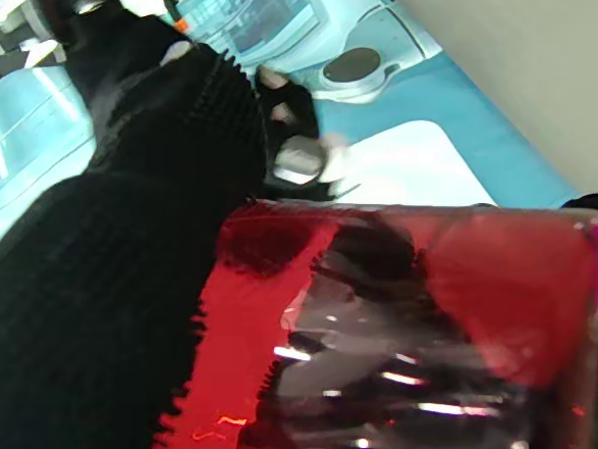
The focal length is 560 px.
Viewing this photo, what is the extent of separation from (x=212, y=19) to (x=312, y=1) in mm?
197

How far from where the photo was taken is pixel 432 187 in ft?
2.401

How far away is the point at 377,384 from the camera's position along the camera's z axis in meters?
0.076

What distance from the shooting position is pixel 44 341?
0.205 feet

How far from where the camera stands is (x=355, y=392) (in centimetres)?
7.7

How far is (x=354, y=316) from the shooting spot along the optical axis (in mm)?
81

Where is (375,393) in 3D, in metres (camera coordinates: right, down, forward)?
(0.011, 0.023, 0.076)

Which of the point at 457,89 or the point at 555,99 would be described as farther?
the point at 457,89

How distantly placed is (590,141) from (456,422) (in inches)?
18.96

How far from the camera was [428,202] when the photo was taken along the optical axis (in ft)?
2.381

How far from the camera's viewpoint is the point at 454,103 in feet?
2.523

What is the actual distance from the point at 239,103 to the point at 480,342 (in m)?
0.056

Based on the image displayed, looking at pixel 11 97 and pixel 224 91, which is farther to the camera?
pixel 11 97

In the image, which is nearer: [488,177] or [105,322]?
[105,322]

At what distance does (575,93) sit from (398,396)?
0.463 meters

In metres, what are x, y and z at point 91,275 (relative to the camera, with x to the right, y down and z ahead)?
(-0.025, 0.006, 0.068)

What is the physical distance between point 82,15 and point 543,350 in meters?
0.221

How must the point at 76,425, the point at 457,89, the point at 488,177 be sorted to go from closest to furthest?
the point at 76,425 → the point at 488,177 → the point at 457,89

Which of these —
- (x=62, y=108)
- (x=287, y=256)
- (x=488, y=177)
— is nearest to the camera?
(x=287, y=256)

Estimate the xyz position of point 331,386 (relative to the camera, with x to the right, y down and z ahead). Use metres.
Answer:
(0.005, 0.023, 0.079)

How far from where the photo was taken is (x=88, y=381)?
0.207 ft

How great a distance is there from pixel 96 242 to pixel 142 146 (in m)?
0.021

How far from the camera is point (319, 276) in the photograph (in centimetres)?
8.5
